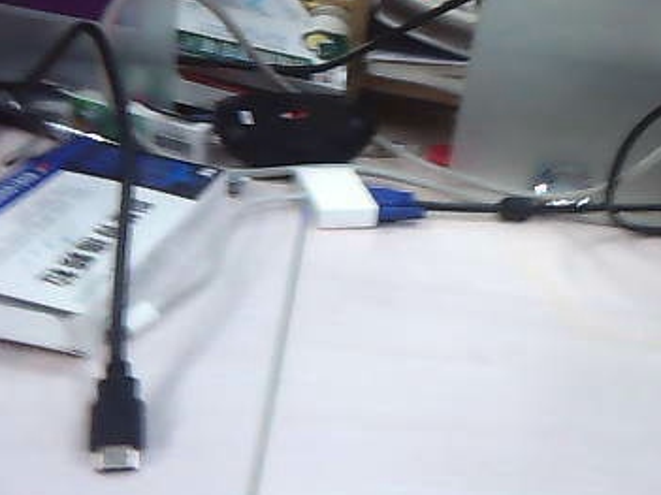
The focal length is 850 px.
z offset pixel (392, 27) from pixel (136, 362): 264 millimetres
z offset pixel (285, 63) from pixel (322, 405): 265 millimetres
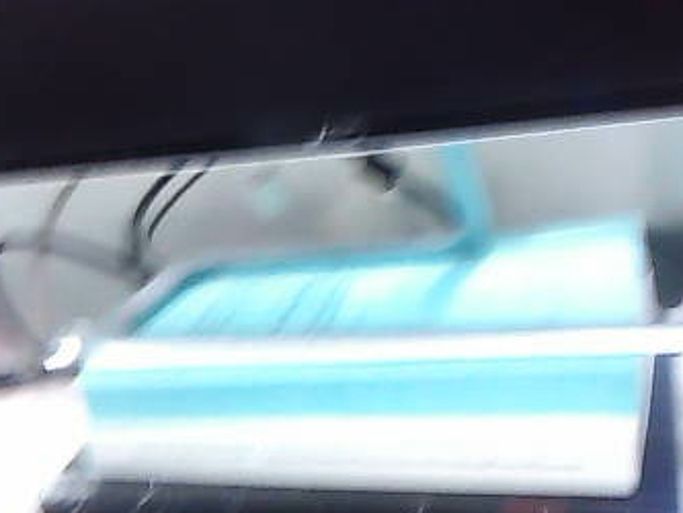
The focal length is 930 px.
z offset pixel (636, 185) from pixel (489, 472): 182 millimetres
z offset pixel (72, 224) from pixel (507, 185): 94 millimetres
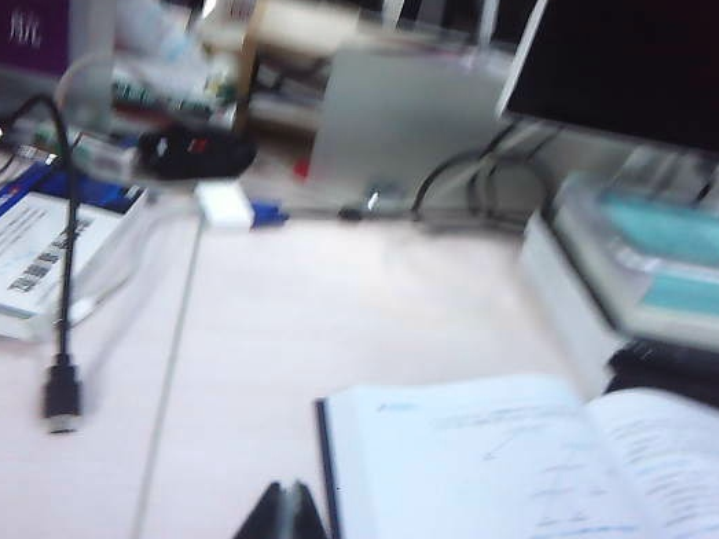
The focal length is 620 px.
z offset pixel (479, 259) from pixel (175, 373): 225 millimetres
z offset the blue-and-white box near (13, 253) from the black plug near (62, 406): 76 millimetres
